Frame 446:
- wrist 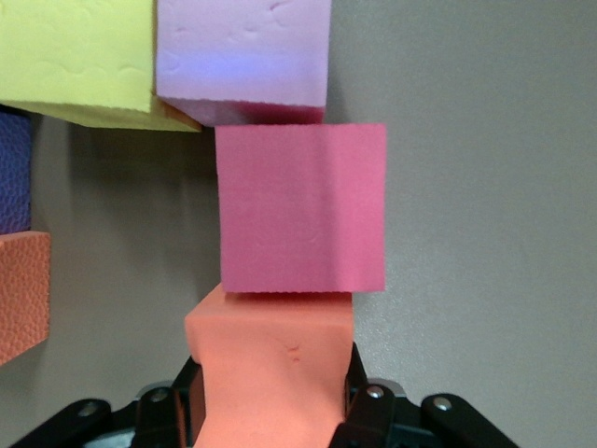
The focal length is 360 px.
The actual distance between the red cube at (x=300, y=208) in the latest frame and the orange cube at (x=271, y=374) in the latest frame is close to 6.0cm.
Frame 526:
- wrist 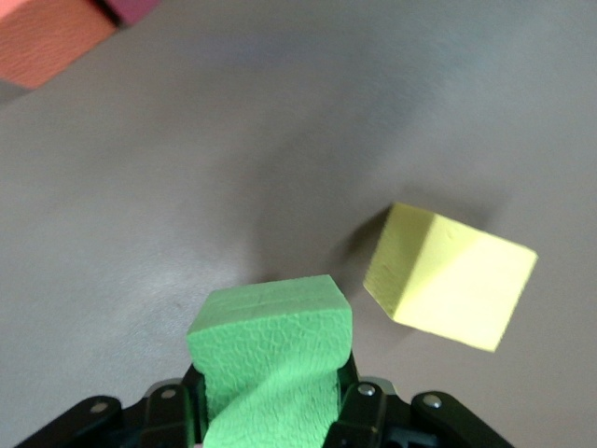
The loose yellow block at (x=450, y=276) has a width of 6.0cm.
